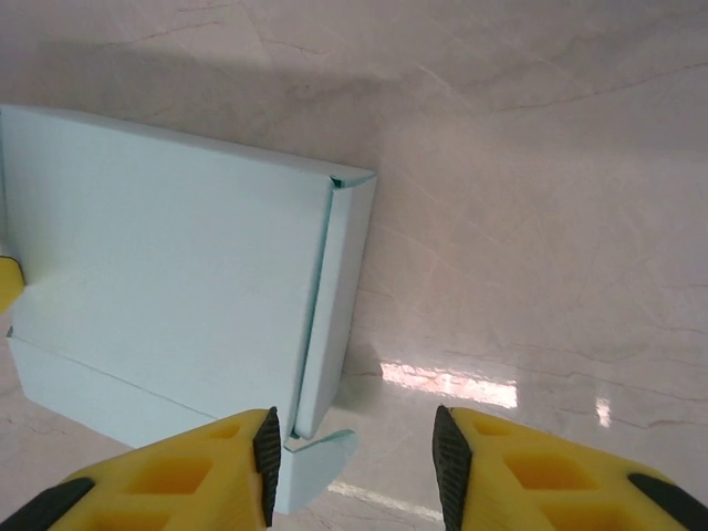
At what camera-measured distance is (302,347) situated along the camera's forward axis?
0.505ft

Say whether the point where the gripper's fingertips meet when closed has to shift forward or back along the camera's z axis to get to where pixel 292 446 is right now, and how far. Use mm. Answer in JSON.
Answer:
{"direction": "forward", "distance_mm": 72}

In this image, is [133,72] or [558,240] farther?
[133,72]

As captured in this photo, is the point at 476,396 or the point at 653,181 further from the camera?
the point at 476,396

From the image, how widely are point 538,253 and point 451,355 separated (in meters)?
0.055

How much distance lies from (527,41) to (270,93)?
0.319 feet

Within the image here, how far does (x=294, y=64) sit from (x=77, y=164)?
0.091 m

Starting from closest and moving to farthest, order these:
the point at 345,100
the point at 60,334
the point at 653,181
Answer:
the point at 653,181, the point at 345,100, the point at 60,334

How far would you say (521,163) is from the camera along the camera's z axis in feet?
0.510

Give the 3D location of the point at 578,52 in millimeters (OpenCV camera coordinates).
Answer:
(75, -70, 141)

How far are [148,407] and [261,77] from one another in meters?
0.147

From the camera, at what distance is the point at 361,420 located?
0.207m

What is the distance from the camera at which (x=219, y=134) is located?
189mm

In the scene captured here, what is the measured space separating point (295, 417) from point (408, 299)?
0.066m

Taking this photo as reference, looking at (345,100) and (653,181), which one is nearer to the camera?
(653,181)

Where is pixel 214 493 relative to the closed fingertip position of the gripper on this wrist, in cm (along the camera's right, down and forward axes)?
(-2.0, -0.4, -3.4)

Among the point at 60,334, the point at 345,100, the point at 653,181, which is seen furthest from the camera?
the point at 60,334

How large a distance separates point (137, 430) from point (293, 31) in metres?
0.182

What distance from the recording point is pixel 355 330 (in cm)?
19.5

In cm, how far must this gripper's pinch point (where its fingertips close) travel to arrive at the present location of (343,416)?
12.3

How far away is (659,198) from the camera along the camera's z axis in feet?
0.478

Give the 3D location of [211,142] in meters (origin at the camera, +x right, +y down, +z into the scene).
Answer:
(-0.054, -0.049, 0.170)

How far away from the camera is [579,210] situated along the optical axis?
154 millimetres

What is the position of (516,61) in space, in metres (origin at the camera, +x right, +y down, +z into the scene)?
(0.057, -0.070, 0.147)

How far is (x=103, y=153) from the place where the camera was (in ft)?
0.519

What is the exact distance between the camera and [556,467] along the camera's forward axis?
68 millimetres

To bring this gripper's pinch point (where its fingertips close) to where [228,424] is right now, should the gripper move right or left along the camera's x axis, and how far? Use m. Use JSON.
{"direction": "left", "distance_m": 0.024}
